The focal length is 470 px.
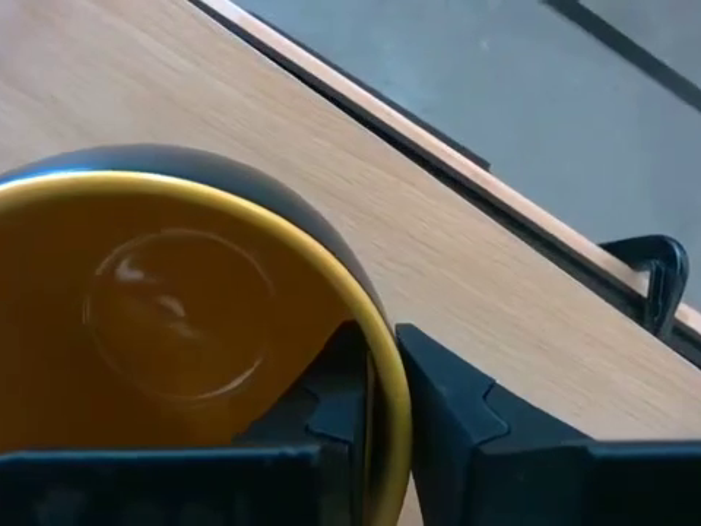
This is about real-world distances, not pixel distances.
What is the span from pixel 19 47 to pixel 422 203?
0.542 ft

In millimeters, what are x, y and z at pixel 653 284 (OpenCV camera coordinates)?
(231, 16, 361)

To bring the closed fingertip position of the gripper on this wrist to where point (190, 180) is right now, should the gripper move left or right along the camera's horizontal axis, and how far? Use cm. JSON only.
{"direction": "left", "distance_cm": 3.5}

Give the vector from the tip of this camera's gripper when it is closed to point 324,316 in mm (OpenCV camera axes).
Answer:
(-17, -4, 20)

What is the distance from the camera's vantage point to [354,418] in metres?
0.06

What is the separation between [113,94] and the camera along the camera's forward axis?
180 millimetres

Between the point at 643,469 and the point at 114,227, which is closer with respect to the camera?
the point at 643,469

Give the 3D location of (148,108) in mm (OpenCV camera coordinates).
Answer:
(-78, -59, 182)

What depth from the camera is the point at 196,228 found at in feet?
0.45

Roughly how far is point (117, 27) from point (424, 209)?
5.57 inches

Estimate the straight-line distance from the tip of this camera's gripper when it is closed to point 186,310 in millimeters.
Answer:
68

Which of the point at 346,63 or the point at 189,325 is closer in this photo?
the point at 189,325

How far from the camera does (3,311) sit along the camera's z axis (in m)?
0.11

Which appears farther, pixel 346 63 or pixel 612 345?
pixel 346 63

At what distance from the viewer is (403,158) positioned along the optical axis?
20.0 cm

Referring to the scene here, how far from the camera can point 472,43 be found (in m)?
1.38

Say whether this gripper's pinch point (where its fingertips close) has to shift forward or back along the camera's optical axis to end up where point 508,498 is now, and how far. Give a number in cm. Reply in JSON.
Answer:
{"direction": "back", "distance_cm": 5.5}

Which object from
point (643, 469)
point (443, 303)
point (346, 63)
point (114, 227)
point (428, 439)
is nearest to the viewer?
point (643, 469)

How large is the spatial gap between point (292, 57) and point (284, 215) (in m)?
0.30

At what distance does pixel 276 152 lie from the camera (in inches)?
7.46

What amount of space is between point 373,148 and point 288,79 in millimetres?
45

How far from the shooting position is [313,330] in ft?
0.44

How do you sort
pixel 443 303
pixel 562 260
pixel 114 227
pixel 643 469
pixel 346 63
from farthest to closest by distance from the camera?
pixel 346 63 > pixel 562 260 > pixel 443 303 > pixel 114 227 > pixel 643 469

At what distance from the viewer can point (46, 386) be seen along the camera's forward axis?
12.3 centimetres

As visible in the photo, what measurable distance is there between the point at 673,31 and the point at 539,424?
193.0 cm

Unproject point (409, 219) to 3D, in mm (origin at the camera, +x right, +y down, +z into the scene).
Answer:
(24, -18, 196)

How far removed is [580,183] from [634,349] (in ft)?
4.31
